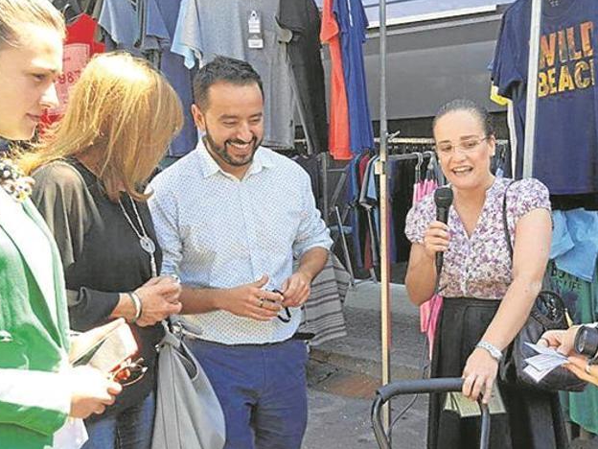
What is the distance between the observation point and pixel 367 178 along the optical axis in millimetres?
5600

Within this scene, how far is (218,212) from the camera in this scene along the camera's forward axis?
2.33m

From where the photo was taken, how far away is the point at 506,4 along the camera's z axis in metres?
4.51

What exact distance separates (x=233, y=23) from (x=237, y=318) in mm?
2047

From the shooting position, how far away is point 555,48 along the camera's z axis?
3.06 meters

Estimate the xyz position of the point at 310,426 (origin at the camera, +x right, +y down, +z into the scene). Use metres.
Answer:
(0.07, 1.20, 4.20)

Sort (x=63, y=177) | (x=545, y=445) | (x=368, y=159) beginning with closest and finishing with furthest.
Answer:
(x=63, y=177)
(x=545, y=445)
(x=368, y=159)

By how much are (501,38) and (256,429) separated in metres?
2.03

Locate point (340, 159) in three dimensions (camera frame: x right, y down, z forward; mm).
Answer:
(239, -369, 4042)

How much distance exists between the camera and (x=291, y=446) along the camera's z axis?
2.44m

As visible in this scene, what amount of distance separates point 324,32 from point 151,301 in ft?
7.64

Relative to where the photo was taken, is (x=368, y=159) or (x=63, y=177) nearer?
(x=63, y=177)

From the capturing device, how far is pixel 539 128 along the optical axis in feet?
10.2

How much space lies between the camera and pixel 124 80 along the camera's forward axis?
6.24 feet

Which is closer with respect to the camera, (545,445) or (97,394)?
(97,394)

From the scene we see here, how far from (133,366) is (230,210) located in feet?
2.24

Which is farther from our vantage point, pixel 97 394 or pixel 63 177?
pixel 63 177

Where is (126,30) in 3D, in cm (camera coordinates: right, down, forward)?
(-104, -118, 438)

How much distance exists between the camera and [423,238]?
7.64ft

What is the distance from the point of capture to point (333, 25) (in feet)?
12.3

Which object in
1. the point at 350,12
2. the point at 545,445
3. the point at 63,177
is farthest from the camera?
the point at 350,12

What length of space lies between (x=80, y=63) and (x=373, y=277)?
3.25 metres

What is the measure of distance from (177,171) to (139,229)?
1.46ft
